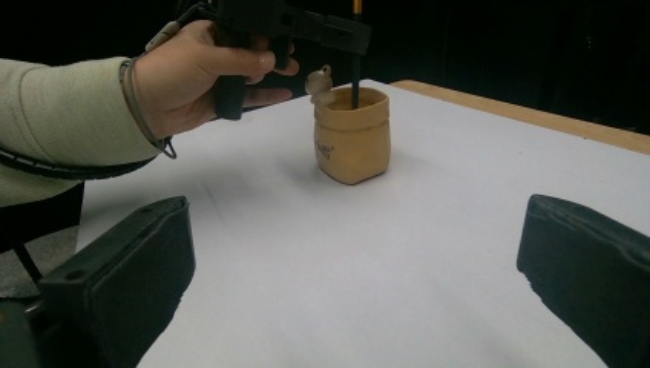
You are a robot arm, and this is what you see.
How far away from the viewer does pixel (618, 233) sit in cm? 6.4 cm.
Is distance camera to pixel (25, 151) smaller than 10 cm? No.
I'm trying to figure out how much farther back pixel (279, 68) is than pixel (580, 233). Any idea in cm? 22.9 cm.
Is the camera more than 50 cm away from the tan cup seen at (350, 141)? No.
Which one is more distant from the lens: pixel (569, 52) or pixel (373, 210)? Pixel (569, 52).
